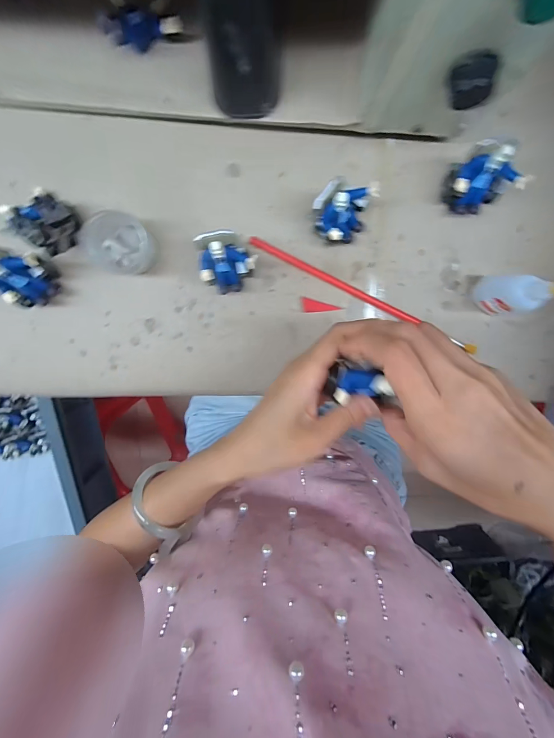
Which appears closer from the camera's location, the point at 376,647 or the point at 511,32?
the point at 376,647

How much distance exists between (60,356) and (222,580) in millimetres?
284

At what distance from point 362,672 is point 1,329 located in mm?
422

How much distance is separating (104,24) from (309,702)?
46.7 cm

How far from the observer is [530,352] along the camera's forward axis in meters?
0.352

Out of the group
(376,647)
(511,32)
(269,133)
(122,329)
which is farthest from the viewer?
(122,329)

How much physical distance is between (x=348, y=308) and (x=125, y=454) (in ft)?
3.779

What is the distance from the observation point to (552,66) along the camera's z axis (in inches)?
11.93

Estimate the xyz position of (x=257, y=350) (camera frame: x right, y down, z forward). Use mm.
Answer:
(-22, -20, 355)

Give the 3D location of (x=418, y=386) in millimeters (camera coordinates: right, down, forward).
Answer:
(73, 9, 170)

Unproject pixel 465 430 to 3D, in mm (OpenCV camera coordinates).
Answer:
(95, 31, 165)

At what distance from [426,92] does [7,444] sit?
2.391ft

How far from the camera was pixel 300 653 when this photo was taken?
0.578ft

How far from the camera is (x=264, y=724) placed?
0.153 metres

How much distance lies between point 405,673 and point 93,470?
21.72 inches

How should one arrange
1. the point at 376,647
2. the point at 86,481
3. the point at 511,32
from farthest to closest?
the point at 86,481, the point at 511,32, the point at 376,647

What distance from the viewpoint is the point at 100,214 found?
0.301m

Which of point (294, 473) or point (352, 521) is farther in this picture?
point (294, 473)

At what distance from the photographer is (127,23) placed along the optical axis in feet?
0.895

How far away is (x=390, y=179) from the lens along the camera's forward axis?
12.81 inches

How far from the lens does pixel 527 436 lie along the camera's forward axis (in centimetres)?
16.9

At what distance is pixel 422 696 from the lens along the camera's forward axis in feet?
0.541

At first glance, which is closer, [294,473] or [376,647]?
[376,647]
